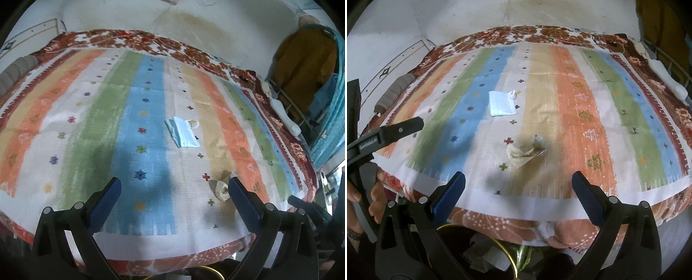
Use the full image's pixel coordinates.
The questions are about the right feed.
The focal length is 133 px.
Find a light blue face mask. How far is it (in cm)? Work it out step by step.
Position in the image: (501, 103)
Endpoints: (488, 103), (514, 101)
Span in pixels = √((514 − 488)² + (103 − 101)²) = 26 px
Actual span ≈ 7.1 cm
Depth = focal length × actual span ÷ span in pixels = 133 × 7.1 ÷ 26 = 36.3 cm
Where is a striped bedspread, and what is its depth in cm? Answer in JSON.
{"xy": [594, 103], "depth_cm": 33.4}
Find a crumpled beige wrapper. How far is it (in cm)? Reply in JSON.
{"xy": [524, 152], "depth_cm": 24.2}
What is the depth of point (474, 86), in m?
0.45
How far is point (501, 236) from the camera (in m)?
0.19
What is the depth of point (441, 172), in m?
0.26
